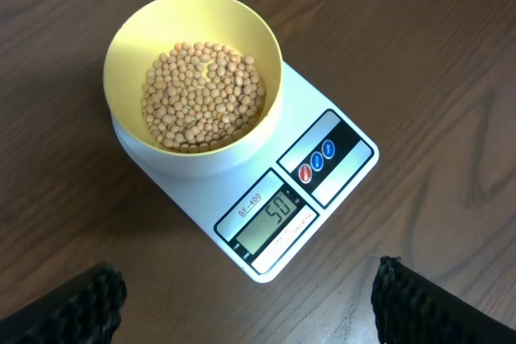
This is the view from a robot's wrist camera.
I want to know the distance between the gripper fingertips and the white scale at (295, 193). (Unit: cm) No need to be exact. Don't use digits. -> seventeen centimetres
Shift the hand to face the pale yellow-green bowl at (194, 84): how much over and up or down in cm? No need to be exact. Don't use digits. -> left four centimetres, up two centimetres
Report the distance the pale yellow-green bowl at (194, 84) lies ahead of the fingertips along the gripper's heading. (Unit: cm) No need to be exact. Don't use digits. -> eighteen centimetres
